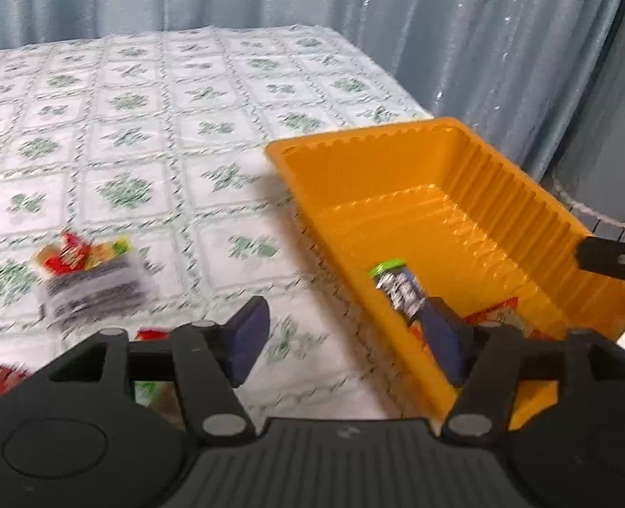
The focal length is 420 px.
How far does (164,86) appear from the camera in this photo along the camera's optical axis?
498mm

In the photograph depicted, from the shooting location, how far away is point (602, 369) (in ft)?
0.249

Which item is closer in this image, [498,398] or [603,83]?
[498,398]

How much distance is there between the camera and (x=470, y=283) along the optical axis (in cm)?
34.2

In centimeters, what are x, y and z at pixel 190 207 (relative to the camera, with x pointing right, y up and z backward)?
(-10.8, 3.9, -35.9)

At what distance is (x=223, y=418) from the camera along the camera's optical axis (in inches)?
2.65

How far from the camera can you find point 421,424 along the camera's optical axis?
0.063 metres

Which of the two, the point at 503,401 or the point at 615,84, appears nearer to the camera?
the point at 503,401

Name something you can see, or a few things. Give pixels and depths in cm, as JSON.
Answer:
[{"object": "orange tray", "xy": [528, 206], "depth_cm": 34.4}]

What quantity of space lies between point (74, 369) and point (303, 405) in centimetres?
19.0

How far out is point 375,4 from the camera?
835 mm

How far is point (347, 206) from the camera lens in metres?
0.388

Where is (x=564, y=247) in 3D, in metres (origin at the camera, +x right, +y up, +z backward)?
(0.216, 0.000, -0.317)

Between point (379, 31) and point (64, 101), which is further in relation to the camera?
point (379, 31)

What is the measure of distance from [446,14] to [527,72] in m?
0.444

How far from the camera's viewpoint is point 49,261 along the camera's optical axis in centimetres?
27.0

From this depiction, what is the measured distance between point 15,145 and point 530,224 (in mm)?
539

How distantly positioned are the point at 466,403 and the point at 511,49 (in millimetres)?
1305
